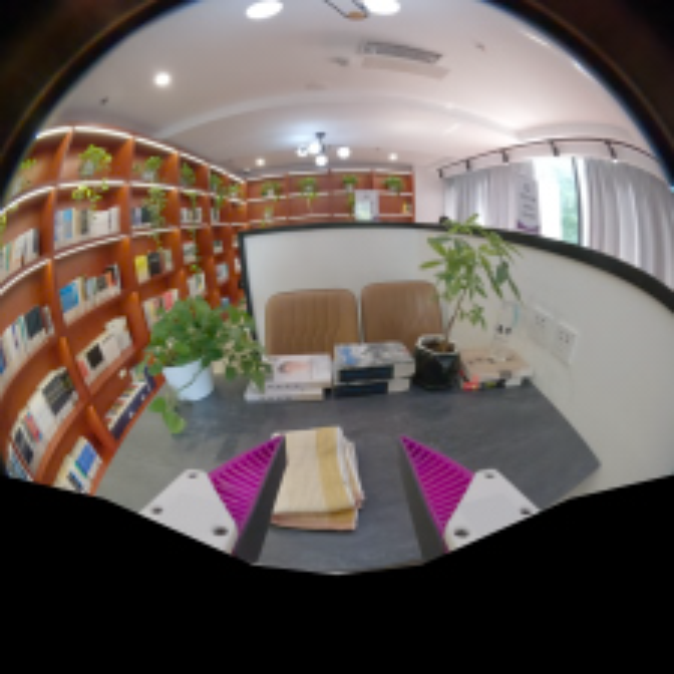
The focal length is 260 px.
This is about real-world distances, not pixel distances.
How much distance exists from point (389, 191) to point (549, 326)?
15.362 ft

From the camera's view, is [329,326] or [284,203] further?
[284,203]

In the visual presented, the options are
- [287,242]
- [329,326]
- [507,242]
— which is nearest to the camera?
[507,242]

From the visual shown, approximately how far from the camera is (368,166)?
4.145 m

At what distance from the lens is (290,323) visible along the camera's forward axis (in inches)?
46.15

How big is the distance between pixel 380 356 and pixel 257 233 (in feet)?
4.179

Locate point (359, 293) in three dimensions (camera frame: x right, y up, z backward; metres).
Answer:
(0.146, 0.286, -1.743)

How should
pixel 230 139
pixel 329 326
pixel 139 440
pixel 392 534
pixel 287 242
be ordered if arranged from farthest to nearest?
1. pixel 230 139
2. pixel 287 242
3. pixel 329 326
4. pixel 139 440
5. pixel 392 534

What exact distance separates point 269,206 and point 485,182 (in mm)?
3783

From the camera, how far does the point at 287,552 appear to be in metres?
0.303

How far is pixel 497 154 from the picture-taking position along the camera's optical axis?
2.226 m

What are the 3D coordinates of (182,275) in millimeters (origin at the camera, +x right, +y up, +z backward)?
(-1607, 629, -2327)

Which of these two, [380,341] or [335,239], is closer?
[380,341]

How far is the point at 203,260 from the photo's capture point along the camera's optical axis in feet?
9.967

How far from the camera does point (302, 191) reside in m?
4.363

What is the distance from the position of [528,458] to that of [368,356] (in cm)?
50.0

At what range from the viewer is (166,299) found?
7.243ft

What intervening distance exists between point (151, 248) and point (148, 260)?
21.8 centimetres

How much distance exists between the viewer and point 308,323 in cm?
117.8

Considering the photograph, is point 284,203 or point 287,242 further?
point 284,203

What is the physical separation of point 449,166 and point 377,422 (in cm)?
472.0

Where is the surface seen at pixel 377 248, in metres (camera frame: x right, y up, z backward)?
(0.260, 0.572, -1.636)

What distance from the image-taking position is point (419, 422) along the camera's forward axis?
1.910 feet
